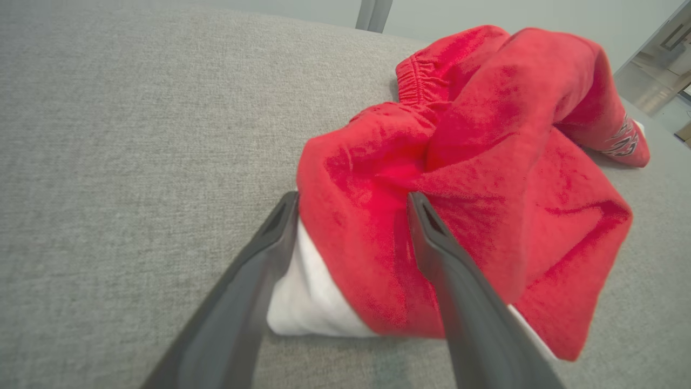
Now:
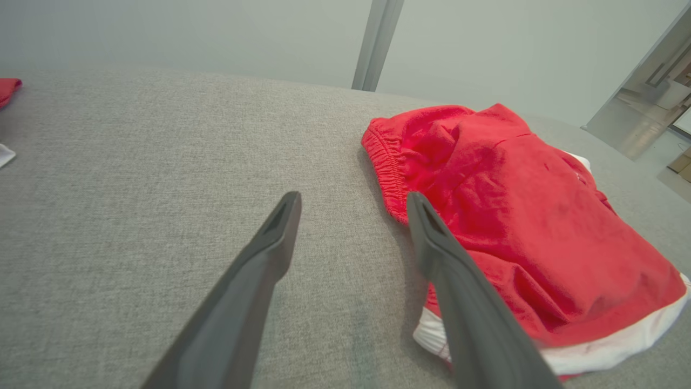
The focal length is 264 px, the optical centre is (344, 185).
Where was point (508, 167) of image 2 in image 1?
moved
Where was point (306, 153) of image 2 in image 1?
[304, 98]
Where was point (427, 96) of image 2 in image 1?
hidden
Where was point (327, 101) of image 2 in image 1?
[329, 38]
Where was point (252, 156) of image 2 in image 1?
[235, 100]
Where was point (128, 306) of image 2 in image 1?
[62, 300]
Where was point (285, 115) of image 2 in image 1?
[277, 51]
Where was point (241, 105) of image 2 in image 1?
[221, 38]
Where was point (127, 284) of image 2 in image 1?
[61, 270]
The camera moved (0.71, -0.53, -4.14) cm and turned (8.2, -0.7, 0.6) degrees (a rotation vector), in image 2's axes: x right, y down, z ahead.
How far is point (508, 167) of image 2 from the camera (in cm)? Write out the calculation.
Match in image 1: it moved, so can't triangulate
Estimated depth ≈ 16.6 cm
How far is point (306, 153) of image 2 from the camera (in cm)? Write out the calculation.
Match in image 1: (304, 98)
Lens distortion: small
Without the rotation = (304, 98) rotated by (-8.2, 0.7, -0.6) degrees = (308, 139)
Disparity in y = 139 − 153 = -14 px
Pixels from centre = 139 − 185 = -46 px
Depth = (focal length × move down − pixels from centre × move ahead) / disparity = (264 × (-0.53) − (-46) × (-4.14)) / (-14) = (-139.92 − 190.44) / (-14) = -330.36 / (-14) = 23.6 cm
